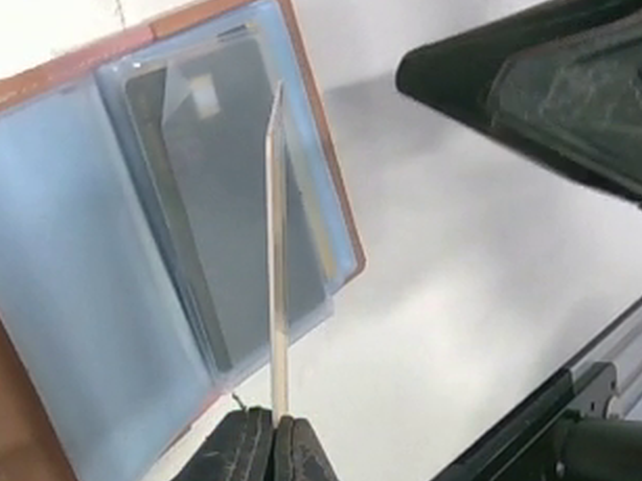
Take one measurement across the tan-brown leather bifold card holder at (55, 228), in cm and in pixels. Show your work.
True size: about 10.0 cm
Opposite edges: (13, 78), (160, 454)
Apparent size = sqrt((160 - 13)^2 + (454 - 78)^2) = 404 px
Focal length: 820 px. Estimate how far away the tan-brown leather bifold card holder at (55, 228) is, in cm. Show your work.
Distance = focal length * true size / apparent size = 820 * 10.0 / 404 = 20.3 cm
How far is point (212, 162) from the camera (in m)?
0.232
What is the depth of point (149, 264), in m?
0.215
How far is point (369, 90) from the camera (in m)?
0.309
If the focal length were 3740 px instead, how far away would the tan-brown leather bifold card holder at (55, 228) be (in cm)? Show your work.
Distance = focal length * true size / apparent size = 3740 * 10.0 / 404 = 92.6 cm
